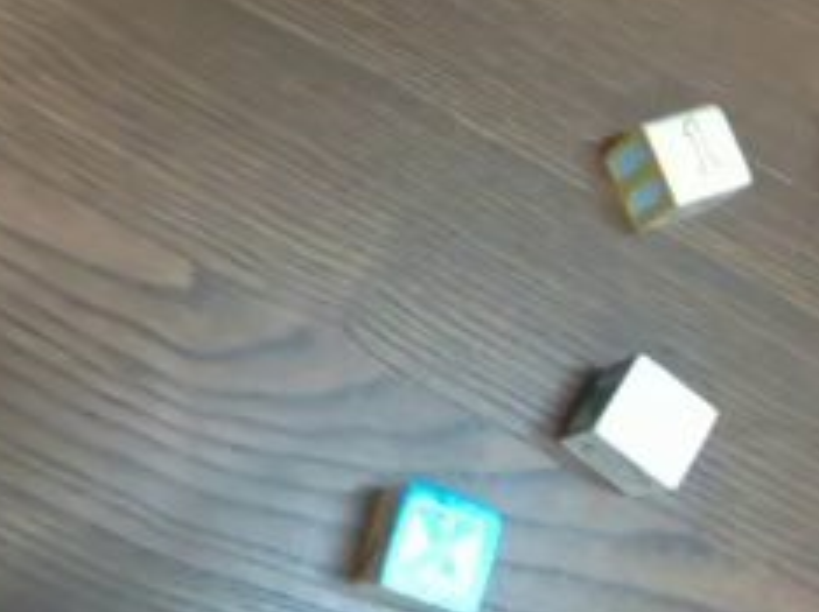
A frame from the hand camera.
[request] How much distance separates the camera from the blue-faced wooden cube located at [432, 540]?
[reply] 32 cm
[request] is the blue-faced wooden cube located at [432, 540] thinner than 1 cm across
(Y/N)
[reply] N
